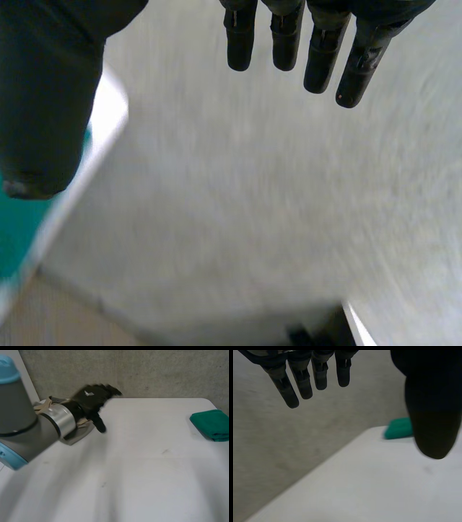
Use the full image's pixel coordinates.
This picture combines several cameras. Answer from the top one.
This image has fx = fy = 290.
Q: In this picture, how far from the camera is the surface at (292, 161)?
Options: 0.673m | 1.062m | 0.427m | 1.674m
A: 0.673m
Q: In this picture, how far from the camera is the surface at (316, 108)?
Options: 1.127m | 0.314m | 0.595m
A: 0.595m
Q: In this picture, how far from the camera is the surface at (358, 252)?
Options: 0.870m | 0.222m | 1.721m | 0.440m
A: 0.870m
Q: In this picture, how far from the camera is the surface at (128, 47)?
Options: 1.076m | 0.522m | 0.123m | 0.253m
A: 0.522m
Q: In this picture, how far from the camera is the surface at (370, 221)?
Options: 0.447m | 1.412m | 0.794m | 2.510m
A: 0.794m
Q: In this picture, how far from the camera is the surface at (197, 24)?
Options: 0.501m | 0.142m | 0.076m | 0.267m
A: 0.501m
